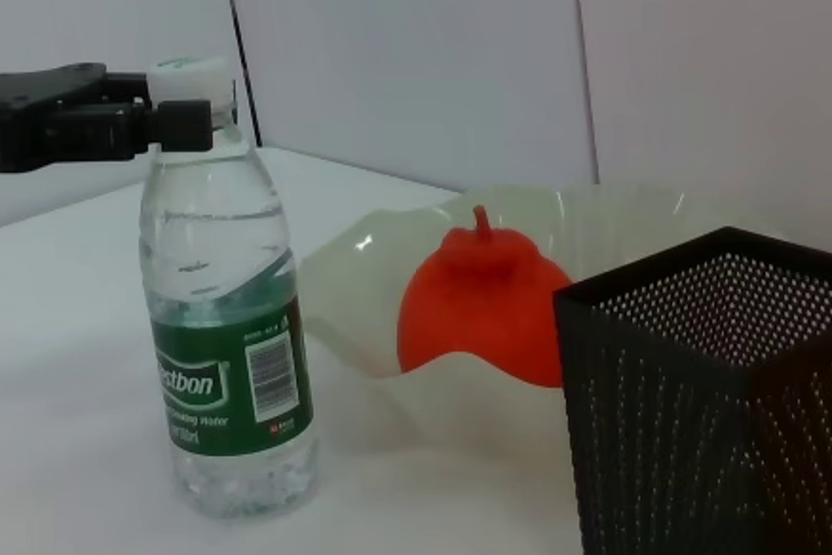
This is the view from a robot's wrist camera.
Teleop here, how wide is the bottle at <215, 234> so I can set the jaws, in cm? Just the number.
5.8
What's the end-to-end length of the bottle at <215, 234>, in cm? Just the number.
18.0
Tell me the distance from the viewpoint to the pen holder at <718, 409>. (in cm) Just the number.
28.8
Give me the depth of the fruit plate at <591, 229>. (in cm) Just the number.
58.8
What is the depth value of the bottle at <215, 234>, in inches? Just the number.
16.8
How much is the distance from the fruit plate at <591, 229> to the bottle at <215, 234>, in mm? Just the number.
244
